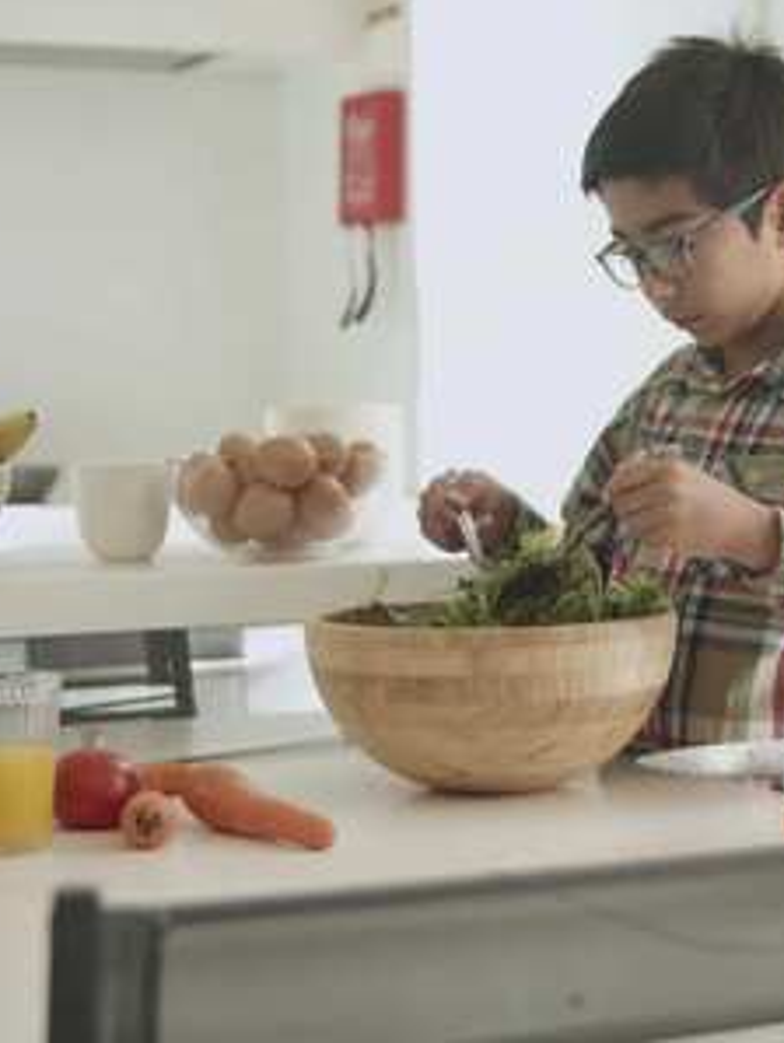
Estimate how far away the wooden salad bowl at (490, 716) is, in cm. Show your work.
Opposite edges: (306, 657), (673, 655)
Physical span ≈ 23.6 cm
Apparent span = √((673 - 306)² + (657 - 655)²) = 367 px
Focal length ≈ 2240 px
Distance from the camera = focal length · physical span / apparent span = 2240 · 23.6 / 367 = 144.0 cm
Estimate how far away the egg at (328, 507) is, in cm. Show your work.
Opposite edges: (324, 474), (324, 540)
Physical span ≈ 5.4 cm
Apparent span = 540 - 474 = 66 px
Distance from the camera = focal length · physical span / apparent span = 2240 · 5.4 / 66 = 183.3 cm
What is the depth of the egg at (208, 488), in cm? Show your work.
Opposite edges: (208, 452), (208, 516)
Physical span ≈ 5.2 cm
Apparent span = 516 - 452 = 64 px
Distance from the camera = focal length · physical span / apparent span = 2240 · 5.2 / 64 = 182.0 cm
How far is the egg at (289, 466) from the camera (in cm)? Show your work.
Opposite edges: (250, 459), (318, 459)
Physical span ≈ 5.6 cm
Apparent span = 318 - 250 = 68 px
Distance from the camera = focal length · physical span / apparent span = 2240 · 5.6 / 68 = 184.5 cm
